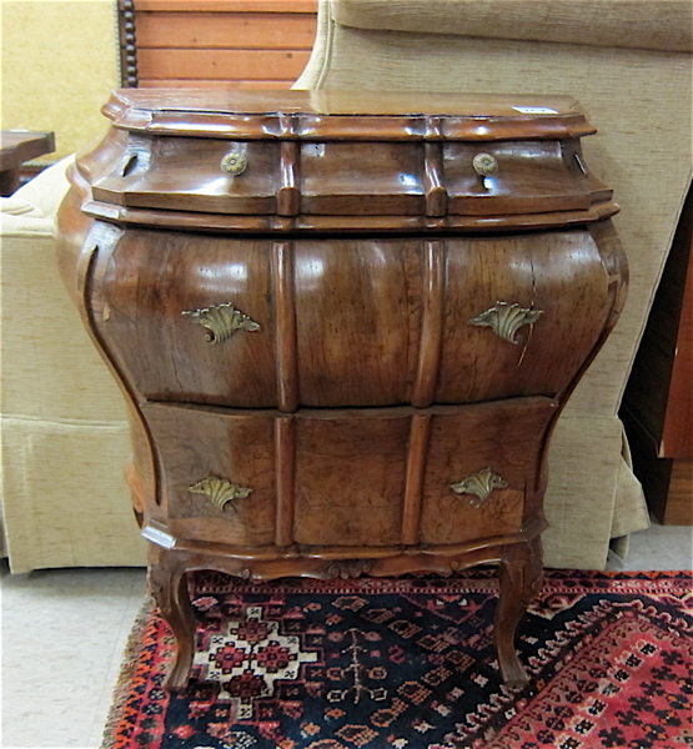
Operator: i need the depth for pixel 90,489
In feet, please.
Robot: 6.5 feet
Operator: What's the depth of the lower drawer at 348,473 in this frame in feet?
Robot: 5.2 feet
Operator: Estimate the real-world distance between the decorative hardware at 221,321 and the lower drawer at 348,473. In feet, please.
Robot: 0.9 feet
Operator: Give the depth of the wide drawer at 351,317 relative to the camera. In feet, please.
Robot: 4.7 feet
